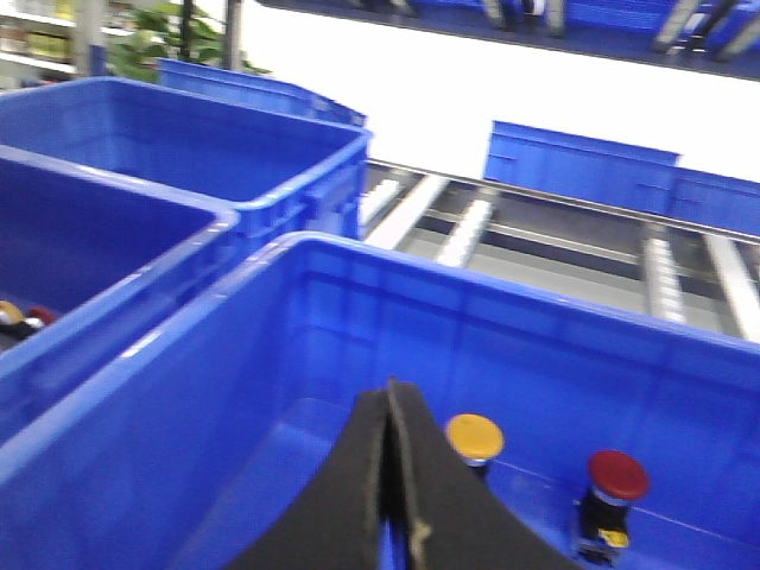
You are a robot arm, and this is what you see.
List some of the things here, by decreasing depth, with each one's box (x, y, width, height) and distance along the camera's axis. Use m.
blue plastic bin: [159, 58, 207, 69], 1.394 m
blue plastic bin: [666, 169, 94, 66], 1.227 m
blue plastic bin: [484, 122, 194, 92], 1.104 m
blue plastic bin: [0, 78, 369, 176], 0.749 m
blue plastic bin: [0, 147, 239, 296], 0.514 m
black bottle with orange cap: [445, 413, 60, 68], 0.383 m
black bottle with red cap: [576, 450, 74, 116], 0.367 m
blue plastic bin: [0, 233, 760, 337], 0.345 m

